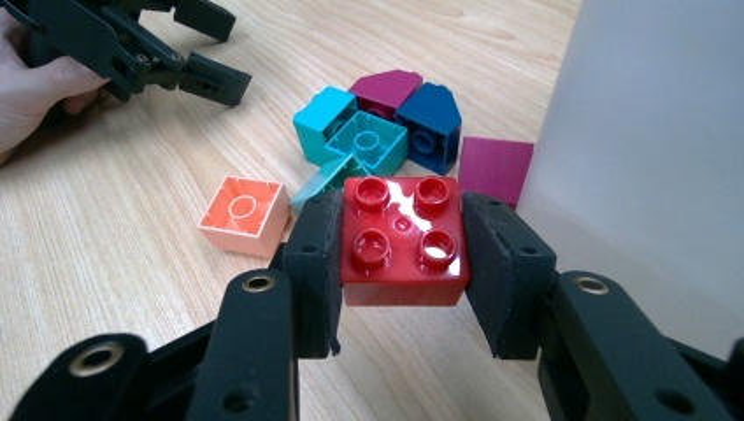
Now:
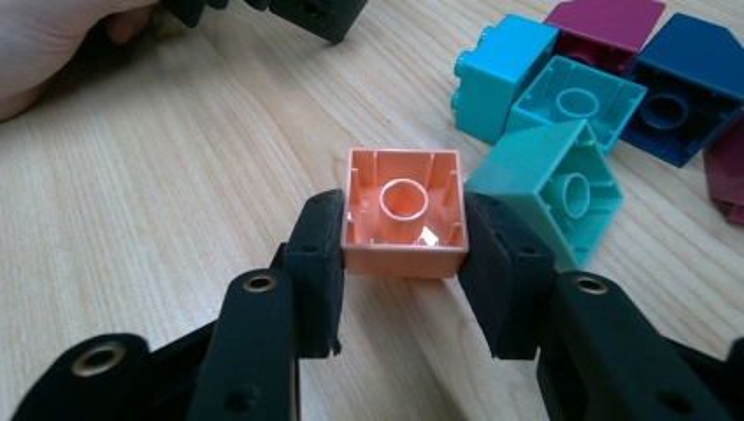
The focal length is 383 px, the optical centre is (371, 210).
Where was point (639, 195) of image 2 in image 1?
hidden
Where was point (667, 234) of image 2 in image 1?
hidden
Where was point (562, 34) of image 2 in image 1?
[358, 98]
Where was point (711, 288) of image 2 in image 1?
hidden
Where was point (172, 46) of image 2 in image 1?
[115, 113]
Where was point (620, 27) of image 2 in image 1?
[391, 92]
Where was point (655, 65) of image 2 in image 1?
[404, 116]
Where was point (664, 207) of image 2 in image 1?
hidden
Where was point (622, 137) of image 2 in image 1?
[411, 158]
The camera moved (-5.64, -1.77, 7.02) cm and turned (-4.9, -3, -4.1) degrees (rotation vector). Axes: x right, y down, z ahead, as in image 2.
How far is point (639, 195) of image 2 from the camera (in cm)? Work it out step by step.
Match in image 1: hidden, so can't triangulate
Depth ≈ 12.8 cm
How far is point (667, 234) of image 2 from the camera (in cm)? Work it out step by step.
Match in image 1: hidden, so can't triangulate
Depth ≈ 12.0 cm
